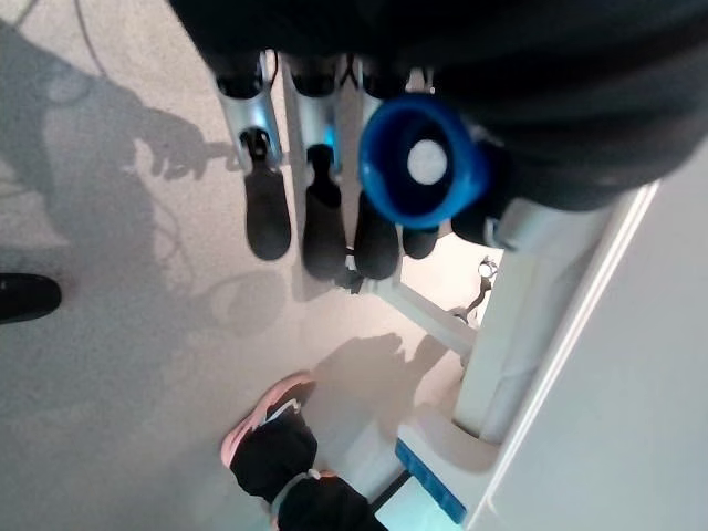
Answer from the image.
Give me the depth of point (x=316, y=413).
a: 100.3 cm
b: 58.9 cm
a
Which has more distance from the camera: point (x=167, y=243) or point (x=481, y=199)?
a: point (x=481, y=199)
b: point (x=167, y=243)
b
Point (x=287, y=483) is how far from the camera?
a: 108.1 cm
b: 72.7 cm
b
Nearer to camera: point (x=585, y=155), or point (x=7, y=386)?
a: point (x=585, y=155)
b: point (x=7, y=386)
a
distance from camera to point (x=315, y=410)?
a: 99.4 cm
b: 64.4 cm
a
